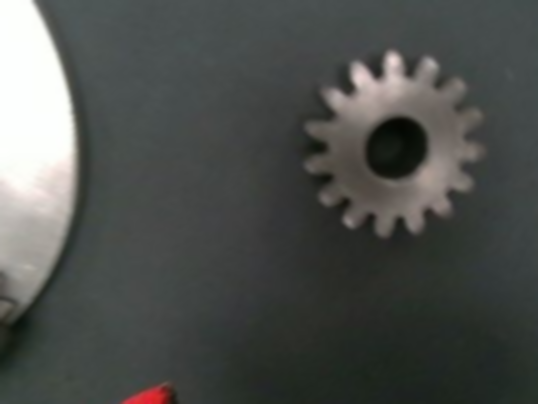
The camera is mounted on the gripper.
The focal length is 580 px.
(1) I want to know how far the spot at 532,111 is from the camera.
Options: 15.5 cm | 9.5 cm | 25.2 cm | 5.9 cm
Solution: 15.5 cm
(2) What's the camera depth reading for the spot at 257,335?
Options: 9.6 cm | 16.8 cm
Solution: 16.8 cm
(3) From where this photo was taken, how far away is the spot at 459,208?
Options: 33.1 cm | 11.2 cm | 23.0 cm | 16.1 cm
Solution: 16.1 cm
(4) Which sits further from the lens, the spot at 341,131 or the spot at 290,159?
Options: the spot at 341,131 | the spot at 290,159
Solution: the spot at 290,159
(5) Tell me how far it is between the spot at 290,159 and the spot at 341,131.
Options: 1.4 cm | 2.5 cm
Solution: 2.5 cm
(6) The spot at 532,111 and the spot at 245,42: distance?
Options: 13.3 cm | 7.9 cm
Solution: 7.9 cm
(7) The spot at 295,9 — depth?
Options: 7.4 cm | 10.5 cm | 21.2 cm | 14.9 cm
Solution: 14.9 cm
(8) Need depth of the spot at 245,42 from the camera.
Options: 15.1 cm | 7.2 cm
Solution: 15.1 cm
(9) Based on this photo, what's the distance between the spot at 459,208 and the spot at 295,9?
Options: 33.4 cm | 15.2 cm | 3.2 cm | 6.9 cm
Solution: 6.9 cm
